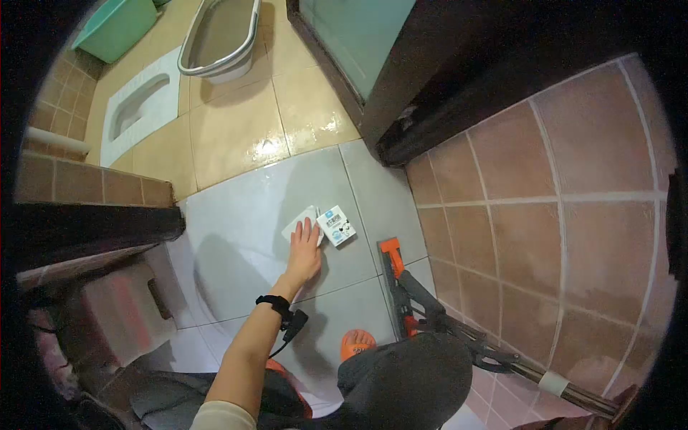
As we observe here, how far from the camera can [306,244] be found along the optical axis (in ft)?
1.725

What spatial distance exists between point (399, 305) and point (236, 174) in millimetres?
579

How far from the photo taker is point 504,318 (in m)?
0.328

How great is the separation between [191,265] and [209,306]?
13.4 cm

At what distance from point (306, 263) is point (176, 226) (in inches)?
17.15

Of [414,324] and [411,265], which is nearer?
[414,324]

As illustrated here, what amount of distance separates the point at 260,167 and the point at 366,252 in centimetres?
37.3

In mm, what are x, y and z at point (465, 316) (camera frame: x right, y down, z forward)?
(304, 238, 481)

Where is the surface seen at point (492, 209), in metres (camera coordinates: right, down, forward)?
(0.243, -0.027, 0.315)

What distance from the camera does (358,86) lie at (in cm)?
44.4

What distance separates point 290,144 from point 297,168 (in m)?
0.076

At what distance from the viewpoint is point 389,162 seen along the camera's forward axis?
1.858ft

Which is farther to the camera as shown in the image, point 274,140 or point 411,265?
point 411,265

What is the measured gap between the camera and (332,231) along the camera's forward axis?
53.8 cm

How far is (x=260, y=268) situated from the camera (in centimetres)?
56.3

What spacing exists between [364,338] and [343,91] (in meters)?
0.704

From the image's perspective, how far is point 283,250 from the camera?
56.5cm

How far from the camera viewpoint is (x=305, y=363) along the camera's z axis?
587 mm

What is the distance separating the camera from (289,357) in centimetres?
57.2

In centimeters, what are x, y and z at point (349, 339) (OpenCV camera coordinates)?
(0.2, 33.1, 57.5)
